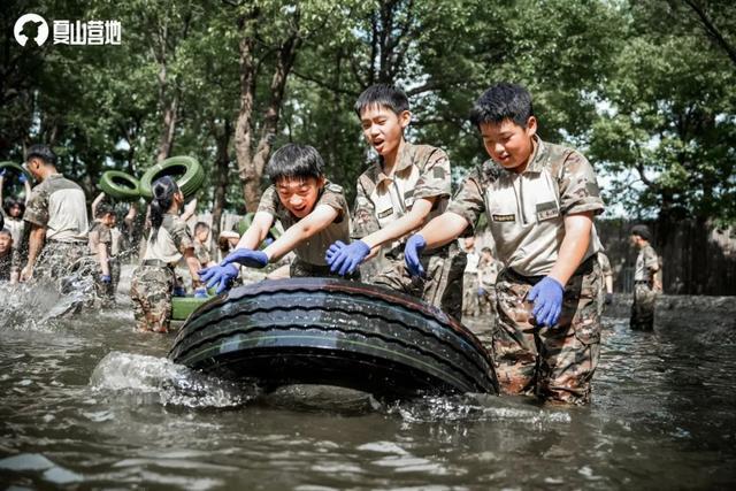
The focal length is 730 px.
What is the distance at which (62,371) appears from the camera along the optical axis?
4742 millimetres

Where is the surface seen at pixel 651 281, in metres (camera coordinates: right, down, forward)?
(4.56, 0.57, 11.72)

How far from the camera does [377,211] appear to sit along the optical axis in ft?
14.8

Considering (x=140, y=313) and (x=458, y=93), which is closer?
(x=140, y=313)

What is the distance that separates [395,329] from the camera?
3.29 meters

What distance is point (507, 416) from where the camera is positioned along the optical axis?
347 centimetres

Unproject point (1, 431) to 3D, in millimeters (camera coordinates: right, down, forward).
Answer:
(-1488, 757, 2963)

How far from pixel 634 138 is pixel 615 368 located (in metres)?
15.2

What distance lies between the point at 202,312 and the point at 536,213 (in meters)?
1.76

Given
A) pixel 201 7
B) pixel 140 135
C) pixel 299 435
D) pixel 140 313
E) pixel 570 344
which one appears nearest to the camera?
pixel 299 435

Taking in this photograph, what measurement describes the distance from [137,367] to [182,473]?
1407 millimetres

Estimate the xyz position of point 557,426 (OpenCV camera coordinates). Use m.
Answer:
(0.87, 0.83, 3.37)

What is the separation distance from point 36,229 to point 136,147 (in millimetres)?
19846

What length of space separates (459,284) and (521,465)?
1.84m

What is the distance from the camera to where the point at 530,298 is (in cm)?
339

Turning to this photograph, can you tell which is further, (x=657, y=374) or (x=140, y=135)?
(x=140, y=135)

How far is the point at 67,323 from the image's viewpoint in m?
8.16

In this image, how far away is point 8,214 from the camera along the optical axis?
13156mm

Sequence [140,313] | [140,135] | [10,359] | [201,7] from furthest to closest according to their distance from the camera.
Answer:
1. [140,135]
2. [201,7]
3. [140,313]
4. [10,359]

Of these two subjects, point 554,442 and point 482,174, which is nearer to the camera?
point 554,442

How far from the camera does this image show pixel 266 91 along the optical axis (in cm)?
2316

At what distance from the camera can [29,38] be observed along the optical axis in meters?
21.6

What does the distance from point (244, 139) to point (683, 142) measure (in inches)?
532
